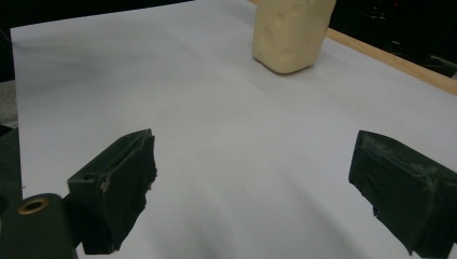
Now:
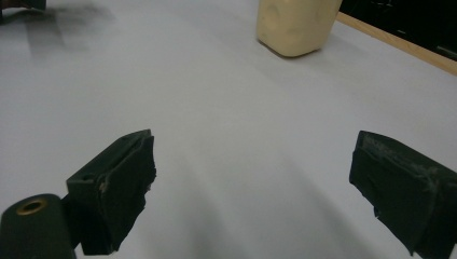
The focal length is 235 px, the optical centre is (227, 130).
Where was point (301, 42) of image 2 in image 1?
[294, 60]
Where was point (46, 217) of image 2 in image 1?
on the gripper
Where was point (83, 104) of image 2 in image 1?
[94, 121]
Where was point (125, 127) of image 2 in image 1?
hidden
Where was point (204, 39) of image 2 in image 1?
[204, 58]
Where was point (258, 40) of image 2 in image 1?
[254, 58]
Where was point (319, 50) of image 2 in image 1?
[311, 66]
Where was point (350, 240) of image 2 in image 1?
[342, 242]
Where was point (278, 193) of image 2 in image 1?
[275, 201]
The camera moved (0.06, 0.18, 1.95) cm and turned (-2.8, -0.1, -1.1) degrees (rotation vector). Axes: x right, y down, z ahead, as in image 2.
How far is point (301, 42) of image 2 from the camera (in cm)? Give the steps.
Match in image 1: (294, 60)
Lens distortion: small
Without the rotation = (294, 60) rotated by (2.8, 0.1, 1.1) degrees = (297, 49)
Shift in y = 49 − 42 = 7 px, too small to triangulate
Depth ≈ 29.8 cm
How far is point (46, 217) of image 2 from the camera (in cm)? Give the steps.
Match in image 1: it moves with the camera, so can't triangulate
Depth ≈ 5.4 cm
